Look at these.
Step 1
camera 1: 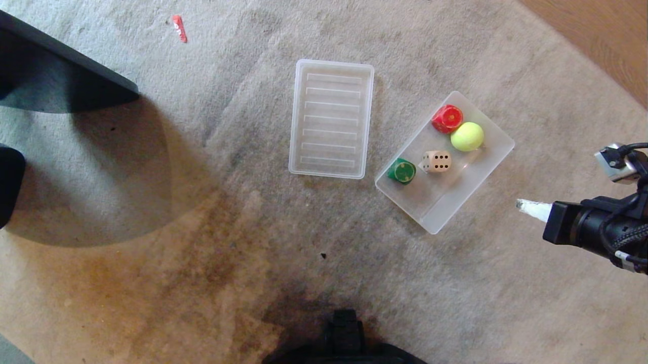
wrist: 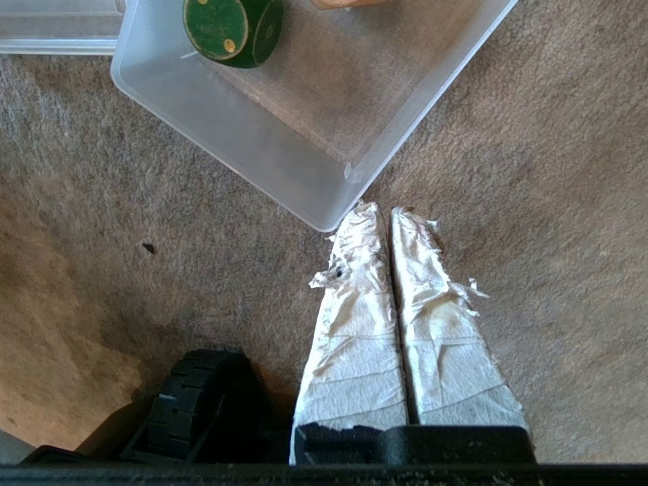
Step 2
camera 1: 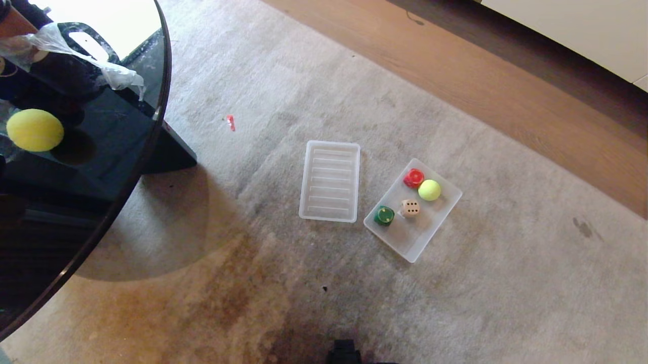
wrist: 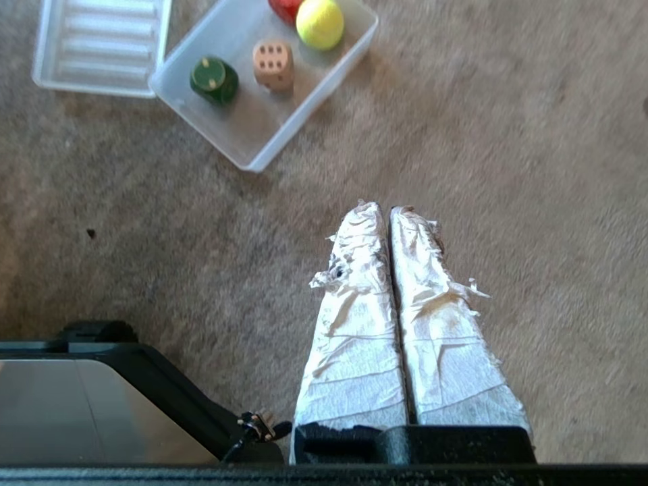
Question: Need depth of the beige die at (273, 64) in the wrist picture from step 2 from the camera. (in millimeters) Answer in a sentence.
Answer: The beige die at (273, 64) in the wrist picture from step 2 appears at a camera distance of 602 millimetres.

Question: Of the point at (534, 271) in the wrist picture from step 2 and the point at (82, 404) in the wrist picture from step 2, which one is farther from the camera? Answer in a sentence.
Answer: For the point at (82, 404) in the wrist picture from step 2 versus the point at (534, 271) in the wrist picture from step 2, the deeper object is the point at (534, 271) in the wrist picture from step 2.

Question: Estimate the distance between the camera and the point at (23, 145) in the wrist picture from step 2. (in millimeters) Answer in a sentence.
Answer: The point at (23, 145) in the wrist picture from step 2 sits 671 millimetres from the camera.

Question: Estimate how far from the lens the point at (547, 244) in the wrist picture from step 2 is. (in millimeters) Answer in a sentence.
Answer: The point at (547, 244) in the wrist picture from step 2 appears at a camera distance of 613 millimetres.

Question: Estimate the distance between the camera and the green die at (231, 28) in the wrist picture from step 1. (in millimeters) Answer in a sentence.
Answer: The depth of the green die at (231, 28) in the wrist picture from step 1 is 281 millimetres.

